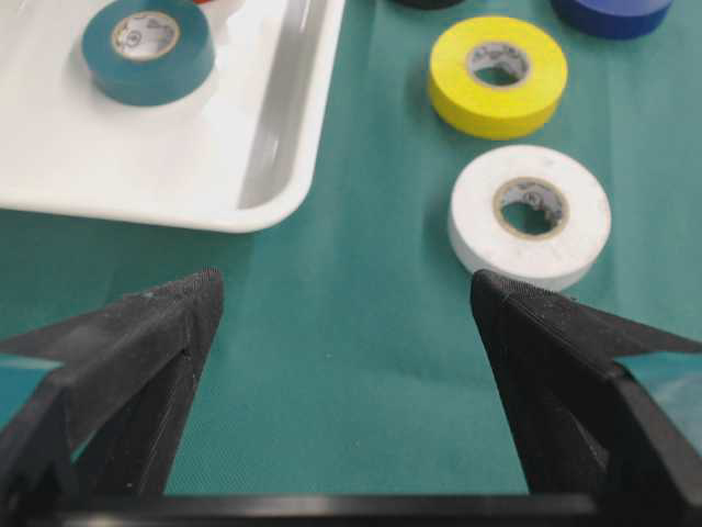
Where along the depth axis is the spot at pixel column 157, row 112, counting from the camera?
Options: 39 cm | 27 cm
39 cm

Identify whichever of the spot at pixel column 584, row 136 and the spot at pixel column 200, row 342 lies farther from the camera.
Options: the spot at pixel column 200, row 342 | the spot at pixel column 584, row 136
the spot at pixel column 584, row 136

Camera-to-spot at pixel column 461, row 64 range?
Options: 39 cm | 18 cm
39 cm

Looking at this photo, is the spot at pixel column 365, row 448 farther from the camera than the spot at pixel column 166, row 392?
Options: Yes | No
Yes

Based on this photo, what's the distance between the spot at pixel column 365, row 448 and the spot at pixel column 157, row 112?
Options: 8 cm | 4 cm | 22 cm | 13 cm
22 cm

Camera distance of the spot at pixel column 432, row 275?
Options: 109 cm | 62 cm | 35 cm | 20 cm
35 cm

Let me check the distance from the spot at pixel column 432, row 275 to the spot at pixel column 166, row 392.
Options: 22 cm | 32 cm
22 cm

